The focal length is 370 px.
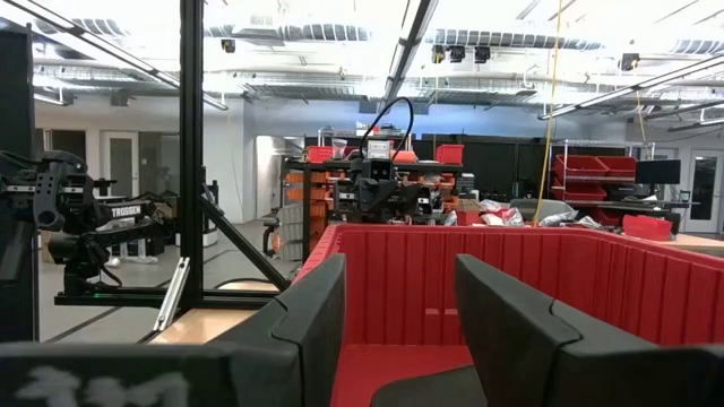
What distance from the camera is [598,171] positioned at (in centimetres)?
451.7

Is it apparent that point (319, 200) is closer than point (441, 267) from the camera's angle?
No

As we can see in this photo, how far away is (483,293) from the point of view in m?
0.08

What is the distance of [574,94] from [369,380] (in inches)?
216.90

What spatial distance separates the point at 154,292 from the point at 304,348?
87.0cm

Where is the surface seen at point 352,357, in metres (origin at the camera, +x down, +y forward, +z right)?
(0.231, 0.555, -0.018)

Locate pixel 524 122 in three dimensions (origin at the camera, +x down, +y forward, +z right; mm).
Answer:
(-1198, 5248, 2303)

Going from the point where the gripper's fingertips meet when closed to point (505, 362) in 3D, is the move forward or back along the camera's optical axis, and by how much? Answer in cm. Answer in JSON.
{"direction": "back", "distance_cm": 3.3}

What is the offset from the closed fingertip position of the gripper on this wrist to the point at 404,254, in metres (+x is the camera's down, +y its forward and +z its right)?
(0.061, 0.484, 0.054)

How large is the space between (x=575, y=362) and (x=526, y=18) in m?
4.36

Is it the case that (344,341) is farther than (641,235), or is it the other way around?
(641,235)

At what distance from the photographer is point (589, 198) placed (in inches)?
179.58

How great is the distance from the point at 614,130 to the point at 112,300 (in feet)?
21.03

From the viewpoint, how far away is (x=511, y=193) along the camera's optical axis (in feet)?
15.75

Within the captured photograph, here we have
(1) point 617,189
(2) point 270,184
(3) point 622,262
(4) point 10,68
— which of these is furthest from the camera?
(2) point 270,184

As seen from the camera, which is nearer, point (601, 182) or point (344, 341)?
point (344, 341)

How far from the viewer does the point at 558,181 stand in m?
4.55

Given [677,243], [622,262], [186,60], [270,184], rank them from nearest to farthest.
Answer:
[622,262], [186,60], [677,243], [270,184]

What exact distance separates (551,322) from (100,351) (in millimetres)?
66

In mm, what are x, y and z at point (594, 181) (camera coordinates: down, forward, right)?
(-305, 4539, 2874)

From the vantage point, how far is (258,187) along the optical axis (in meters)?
5.68

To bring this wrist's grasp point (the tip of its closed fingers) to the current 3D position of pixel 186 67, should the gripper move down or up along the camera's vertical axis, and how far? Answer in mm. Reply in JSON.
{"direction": "up", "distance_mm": 293}

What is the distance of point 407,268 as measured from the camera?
0.59 meters

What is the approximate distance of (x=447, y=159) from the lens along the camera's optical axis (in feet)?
7.78

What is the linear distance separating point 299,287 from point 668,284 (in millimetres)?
518

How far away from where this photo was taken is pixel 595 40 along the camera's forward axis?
12.562 feet

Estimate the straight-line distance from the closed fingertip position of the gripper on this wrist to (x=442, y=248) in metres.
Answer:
0.50
